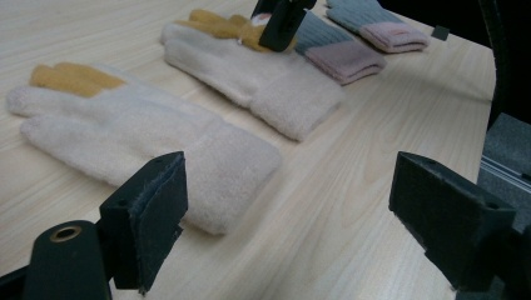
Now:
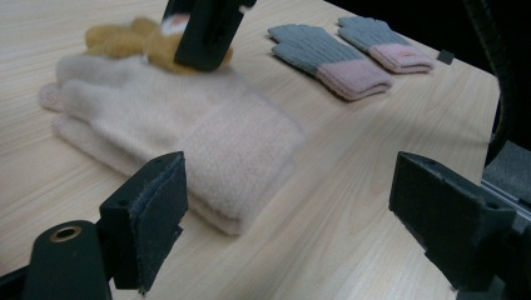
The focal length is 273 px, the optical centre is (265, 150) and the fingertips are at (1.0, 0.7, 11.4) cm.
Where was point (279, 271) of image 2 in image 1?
[268, 272]
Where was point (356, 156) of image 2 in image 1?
[348, 144]
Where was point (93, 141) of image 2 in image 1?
[63, 146]
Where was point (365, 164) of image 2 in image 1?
[357, 151]
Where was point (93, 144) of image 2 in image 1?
[63, 149]
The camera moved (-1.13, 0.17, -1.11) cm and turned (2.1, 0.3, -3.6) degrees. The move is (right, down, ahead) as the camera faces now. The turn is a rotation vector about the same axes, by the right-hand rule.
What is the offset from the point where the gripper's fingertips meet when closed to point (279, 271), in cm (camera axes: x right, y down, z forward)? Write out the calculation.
Match in image 1: (268, 272)
Lens distortion: small
Corrected for the turn = (268, 272) rotated by (-2.1, -0.3, 3.6) degrees = (258, 284)
Disparity in x = 258 - 279 = -21 px
Pixels from centre = 258 - 265 = -7 px
Depth = (focal length * move right - pixels from centre * move ahead) / disparity = (273 * (-1.13) - (-7) * (-1.11)) / (-21) = (-308.49 - 7.77) / (-21) = -316.26 / (-21) = 15.1 cm
Right of the camera = (x - centre x) * depth / focal length = (279 - 265) * 15.1 / 273 = 0.8 cm
Down from the camera = (y - centre y) * depth / focal length = (271 - 150) * 15.1 / 273 = 6.7 cm
Offset = (right, down, depth) - fingertips = (0.8, 6.7, 15.1) - (1.0, 0.7, 11.4) = (-0.2, 6.0, 3.7) cm
Would closing now pinch that exact spot? no
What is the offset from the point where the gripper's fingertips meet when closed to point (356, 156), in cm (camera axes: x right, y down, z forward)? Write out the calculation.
Match in image 1: (348, 144)
Lens distortion: small
Corrected for the turn = (348, 144) rotated by (-2.1, -0.3, 3.6) degrees = (346, 159)
Disparity in x = 346 - 356 = -10 px
Pixels from centre = 346 - 265 = 81 px
Depth = (focal length * move right - pixels from centre * move ahead) / disparity = (273 * (-1.13) - 81 * (-1.11)) / (-10) = (-308.49 - (-89.91)) / (-10) = -218.58 / (-10) = 21.9 cm
Right of the camera = (x - centre x) * depth / focal length = (356 - 265) * 21.9 / 273 = 7.3 cm
Down from the camera = (y - centre y) * depth / focal length = (156 - 150) * 21.9 / 273 = 0.5 cm
Offset = (right, down, depth) - fingertips = (7.3, 0.5, 21.9) - (1.0, 0.7, 11.4) = (6.3, -0.2, 10.5) cm
Would closing now pinch that exact spot? no
